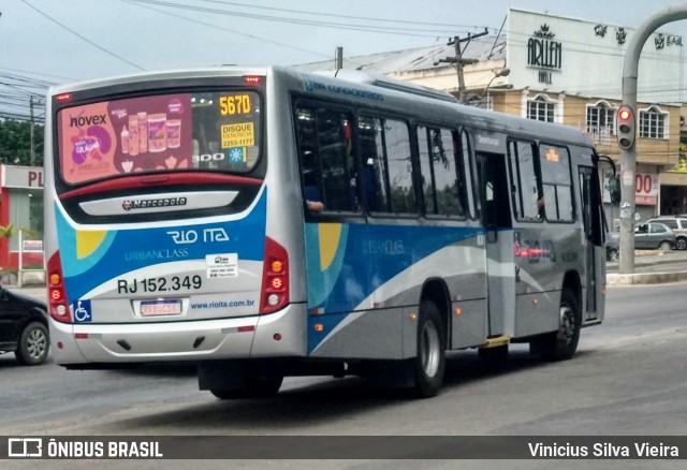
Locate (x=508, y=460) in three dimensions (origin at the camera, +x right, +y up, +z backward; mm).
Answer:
(1152, -1580, -9336)

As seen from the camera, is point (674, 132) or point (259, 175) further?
point (674, 132)

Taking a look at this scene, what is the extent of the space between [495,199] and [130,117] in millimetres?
5633

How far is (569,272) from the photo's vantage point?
17.8m

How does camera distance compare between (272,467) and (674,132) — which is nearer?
(272,467)

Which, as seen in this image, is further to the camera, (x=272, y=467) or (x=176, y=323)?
(x=176, y=323)

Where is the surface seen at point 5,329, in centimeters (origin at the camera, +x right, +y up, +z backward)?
(-467, -131, -1847)

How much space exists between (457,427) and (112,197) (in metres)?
3.55

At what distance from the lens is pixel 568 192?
18.0 m

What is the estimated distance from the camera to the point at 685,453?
380 inches

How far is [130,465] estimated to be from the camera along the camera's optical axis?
9570 millimetres

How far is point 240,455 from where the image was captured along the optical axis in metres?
9.84

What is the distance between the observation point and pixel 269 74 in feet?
36.7

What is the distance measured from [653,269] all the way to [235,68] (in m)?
33.7

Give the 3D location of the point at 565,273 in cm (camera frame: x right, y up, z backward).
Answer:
(292, -50, -1759)

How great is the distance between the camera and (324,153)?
11906 millimetres

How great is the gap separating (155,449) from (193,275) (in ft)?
5.19

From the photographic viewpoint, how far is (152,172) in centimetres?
1138

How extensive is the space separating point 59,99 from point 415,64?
68.0m

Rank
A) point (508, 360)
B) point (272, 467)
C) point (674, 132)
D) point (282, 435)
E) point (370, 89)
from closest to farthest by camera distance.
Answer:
point (272, 467) < point (282, 435) < point (370, 89) < point (508, 360) < point (674, 132)

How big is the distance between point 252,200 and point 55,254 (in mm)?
1981

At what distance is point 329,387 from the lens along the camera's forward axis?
15094 mm

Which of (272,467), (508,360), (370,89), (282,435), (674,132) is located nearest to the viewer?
(272,467)
